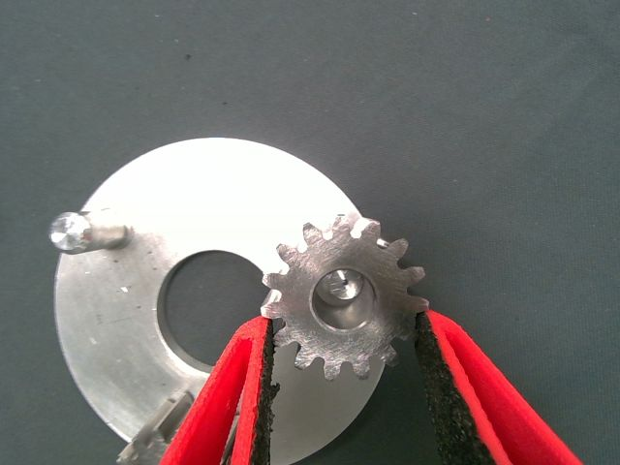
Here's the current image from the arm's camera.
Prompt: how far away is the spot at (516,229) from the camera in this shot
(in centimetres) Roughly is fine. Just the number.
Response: 14

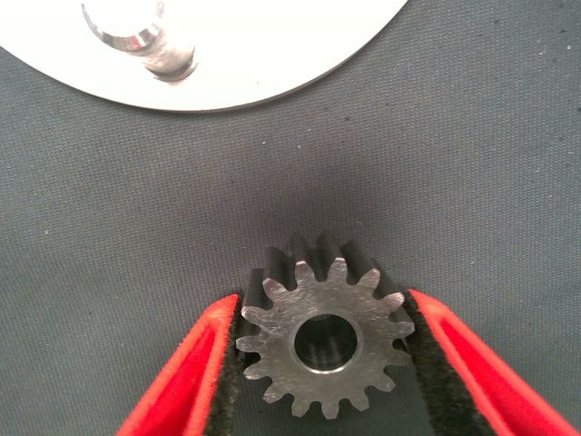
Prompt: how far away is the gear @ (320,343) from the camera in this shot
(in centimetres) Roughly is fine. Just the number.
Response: 9

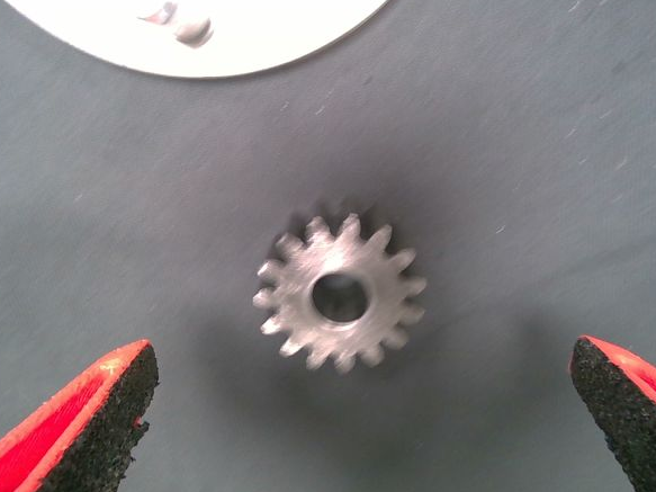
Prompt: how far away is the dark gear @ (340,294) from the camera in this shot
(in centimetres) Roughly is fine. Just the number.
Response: 13

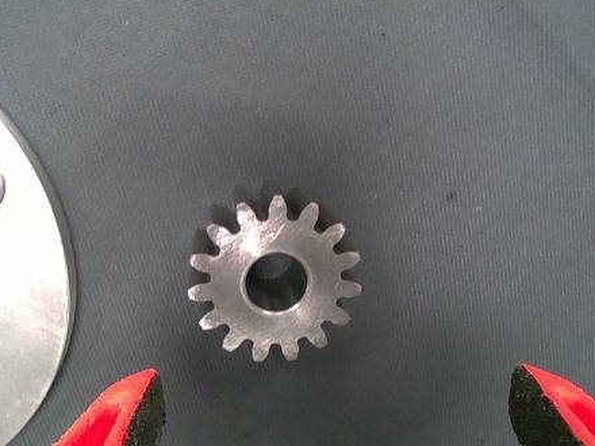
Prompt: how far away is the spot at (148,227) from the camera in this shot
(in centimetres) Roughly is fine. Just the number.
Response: 14

